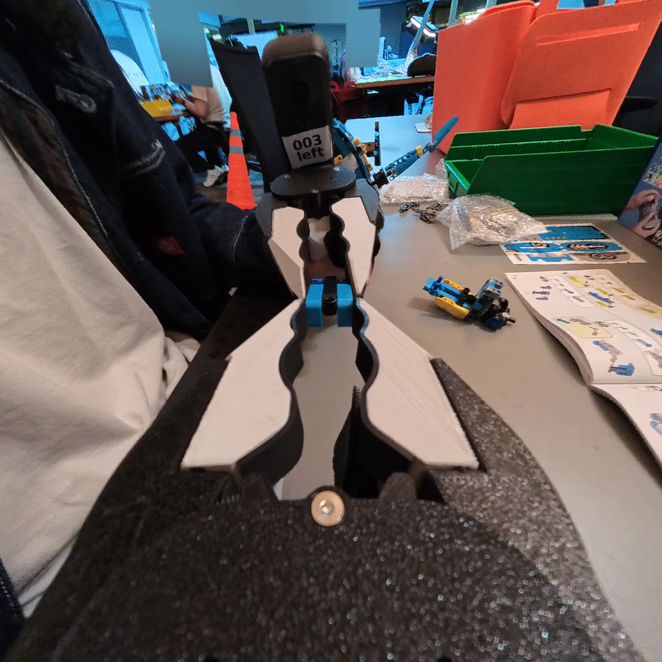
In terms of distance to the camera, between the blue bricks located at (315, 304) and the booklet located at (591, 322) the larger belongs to the booklet.
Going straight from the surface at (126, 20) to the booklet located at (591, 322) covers 6.952 metres.
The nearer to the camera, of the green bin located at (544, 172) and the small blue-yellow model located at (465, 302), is the small blue-yellow model.
